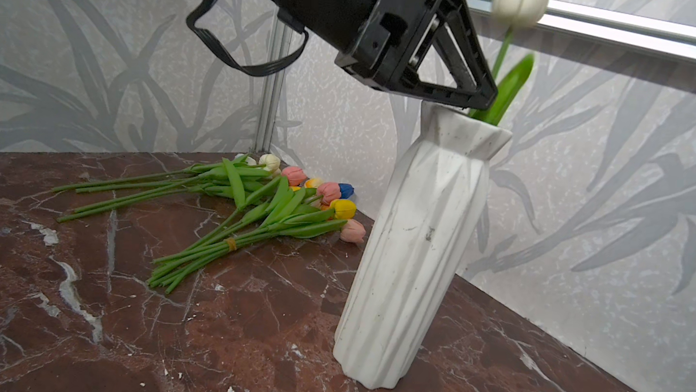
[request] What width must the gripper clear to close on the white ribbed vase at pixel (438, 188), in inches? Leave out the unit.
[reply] 2.9
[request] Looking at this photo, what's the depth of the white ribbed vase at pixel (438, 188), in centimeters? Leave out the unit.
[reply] 23.9
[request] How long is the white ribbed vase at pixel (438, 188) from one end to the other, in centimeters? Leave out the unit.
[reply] 23.6
